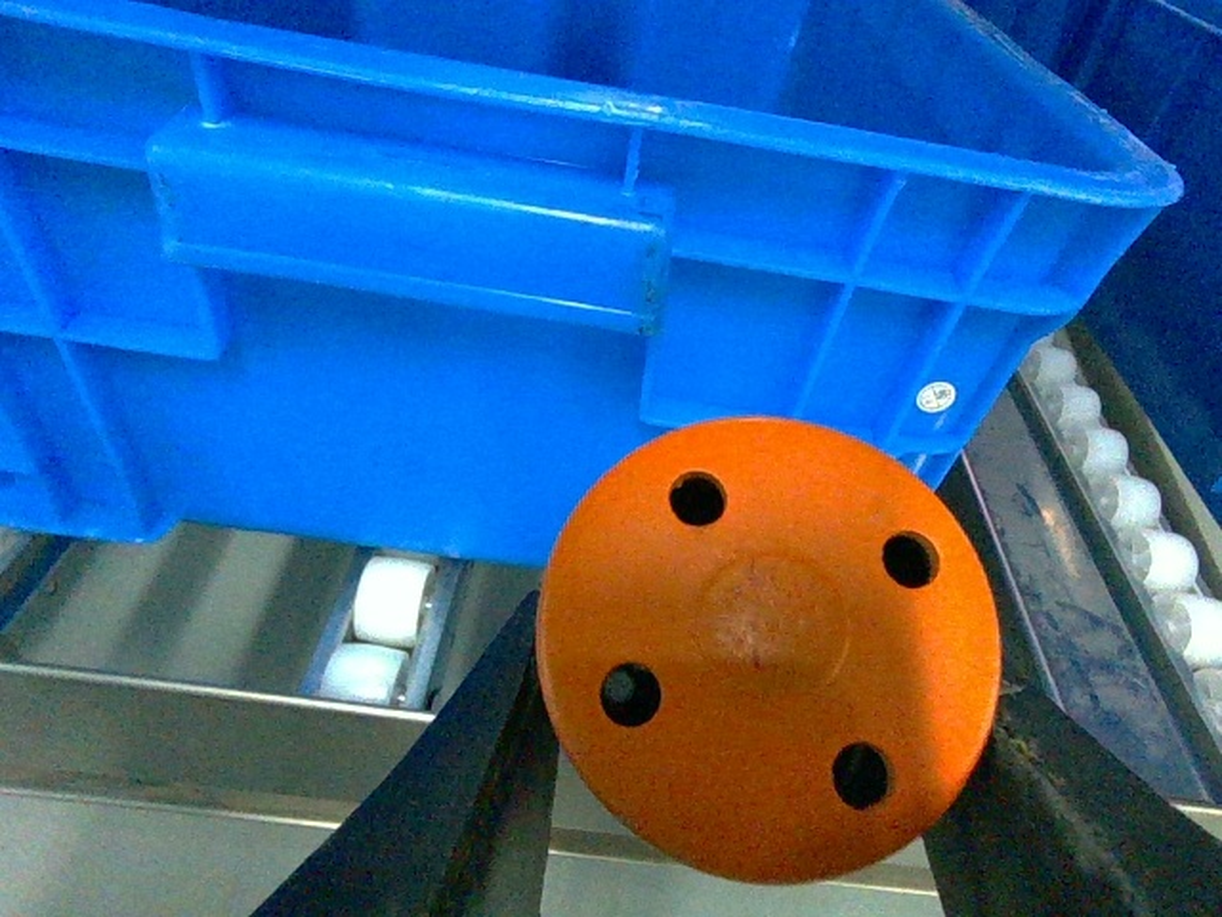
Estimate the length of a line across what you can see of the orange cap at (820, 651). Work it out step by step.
True size: about 4.5 cm
Edge pixels: (535, 651), (1001, 651)
Size in pixels = 1001 - 535 = 466 px
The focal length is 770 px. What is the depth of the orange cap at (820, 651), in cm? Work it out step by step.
Depth = focal length * true size / size in pixels = 770 * 4.5 / 466 = 7.4 cm
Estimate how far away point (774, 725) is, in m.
0.070
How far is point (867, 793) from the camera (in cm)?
7.3
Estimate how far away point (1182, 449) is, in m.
0.378
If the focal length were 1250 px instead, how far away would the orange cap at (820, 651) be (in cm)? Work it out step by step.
Depth = focal length * true size / size in pixels = 1250 * 4.5 / 466 = 12.1 cm
